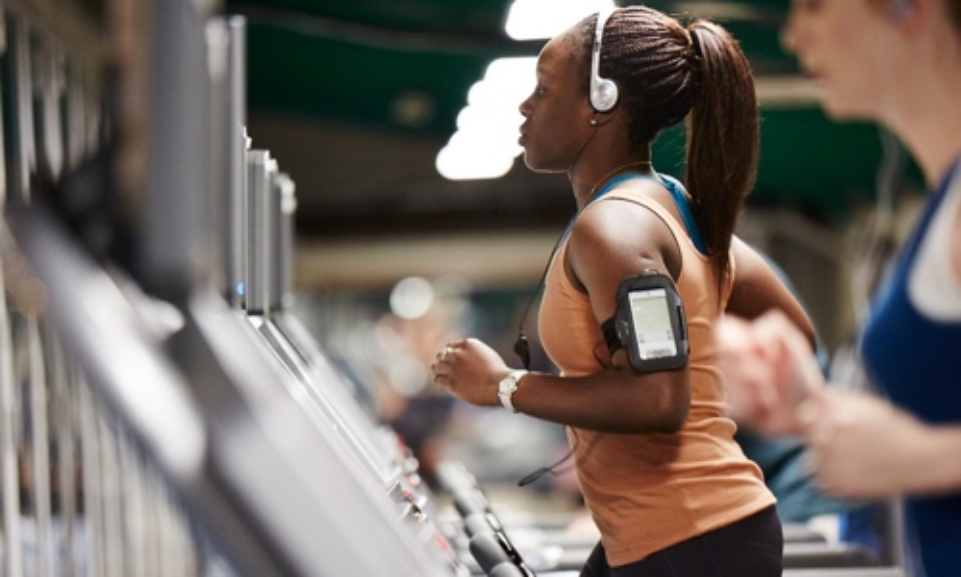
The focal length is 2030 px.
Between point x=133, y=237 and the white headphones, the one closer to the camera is point x=133, y=237.
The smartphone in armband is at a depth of 2.47 m.
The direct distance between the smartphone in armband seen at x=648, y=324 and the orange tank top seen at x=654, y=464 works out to 0.22 m.
